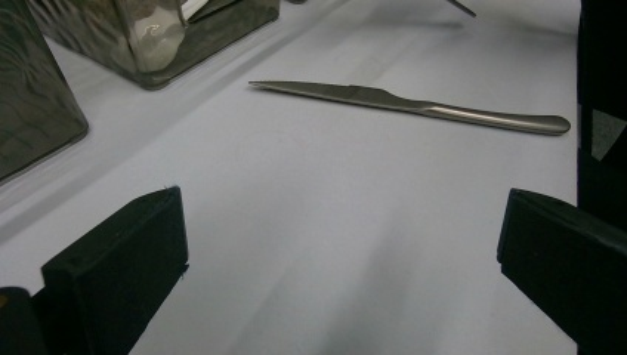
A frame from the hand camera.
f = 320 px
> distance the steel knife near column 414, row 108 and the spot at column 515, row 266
165 millimeters
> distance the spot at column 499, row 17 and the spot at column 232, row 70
311 millimeters
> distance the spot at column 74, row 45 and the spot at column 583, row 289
293 millimeters
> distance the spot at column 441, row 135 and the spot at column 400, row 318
131 millimeters
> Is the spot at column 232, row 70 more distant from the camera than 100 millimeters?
yes
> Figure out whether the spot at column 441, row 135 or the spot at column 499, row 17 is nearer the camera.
the spot at column 441, row 135
